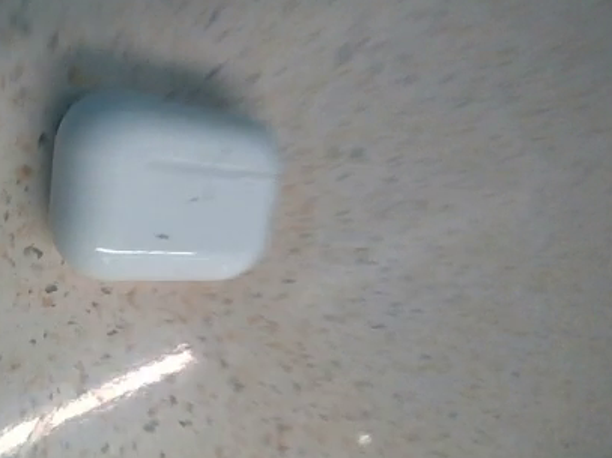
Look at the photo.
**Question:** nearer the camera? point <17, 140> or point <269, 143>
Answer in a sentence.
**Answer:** Point <17, 140> is closer.

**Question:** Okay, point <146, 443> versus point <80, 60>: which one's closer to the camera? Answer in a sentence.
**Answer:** I'd say point <80, 60>.

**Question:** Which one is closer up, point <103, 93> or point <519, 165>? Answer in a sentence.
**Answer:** Point <103, 93> is closer.

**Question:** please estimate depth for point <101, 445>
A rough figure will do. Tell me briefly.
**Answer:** 16 centimetres from the camera.

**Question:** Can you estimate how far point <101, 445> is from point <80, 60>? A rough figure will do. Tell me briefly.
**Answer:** Estimated: 10 centimetres.

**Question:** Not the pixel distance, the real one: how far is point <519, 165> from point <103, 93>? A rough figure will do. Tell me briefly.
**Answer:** Roughly 20 centimetres.

